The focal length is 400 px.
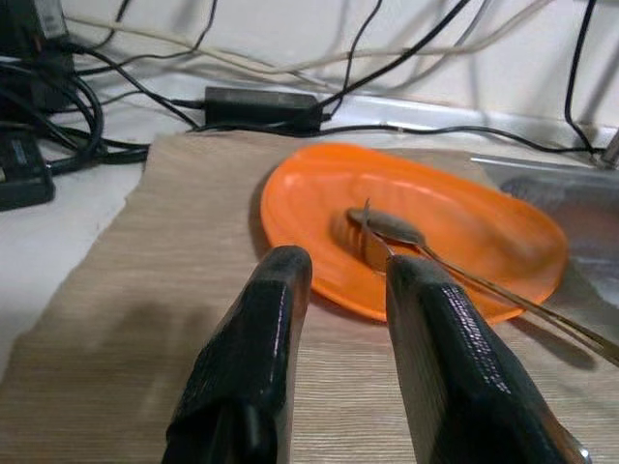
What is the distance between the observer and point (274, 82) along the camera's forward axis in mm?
467

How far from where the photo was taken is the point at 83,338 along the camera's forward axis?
0.181 meters

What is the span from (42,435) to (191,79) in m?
0.410

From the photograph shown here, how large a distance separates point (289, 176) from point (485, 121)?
34.1cm

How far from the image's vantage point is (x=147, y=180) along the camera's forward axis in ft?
1.000

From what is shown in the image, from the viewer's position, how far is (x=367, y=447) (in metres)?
0.156

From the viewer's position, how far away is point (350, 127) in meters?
0.473

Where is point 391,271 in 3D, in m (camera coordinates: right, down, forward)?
(0.019, 0.010, 0.098)

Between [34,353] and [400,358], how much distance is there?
0.167m

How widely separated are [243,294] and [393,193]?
0.909 feet

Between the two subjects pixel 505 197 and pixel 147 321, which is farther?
pixel 505 197

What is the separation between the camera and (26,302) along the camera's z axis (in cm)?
19.8

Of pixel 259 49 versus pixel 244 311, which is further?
pixel 259 49

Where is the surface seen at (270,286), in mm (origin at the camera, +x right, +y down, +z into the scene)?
(-8, 10, 75)

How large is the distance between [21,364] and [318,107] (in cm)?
36.7

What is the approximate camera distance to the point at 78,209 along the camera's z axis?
27.6 cm

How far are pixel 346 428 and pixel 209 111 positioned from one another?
35.9cm

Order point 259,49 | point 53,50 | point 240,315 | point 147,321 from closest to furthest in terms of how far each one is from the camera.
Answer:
point 240,315, point 147,321, point 53,50, point 259,49

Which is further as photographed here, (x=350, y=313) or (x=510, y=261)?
(x=510, y=261)

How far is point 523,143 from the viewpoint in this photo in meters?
0.540

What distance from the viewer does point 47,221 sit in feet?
0.853

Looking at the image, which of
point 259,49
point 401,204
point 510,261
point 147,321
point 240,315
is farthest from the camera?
point 259,49

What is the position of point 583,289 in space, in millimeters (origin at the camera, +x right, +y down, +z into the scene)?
(184, 39, 266)
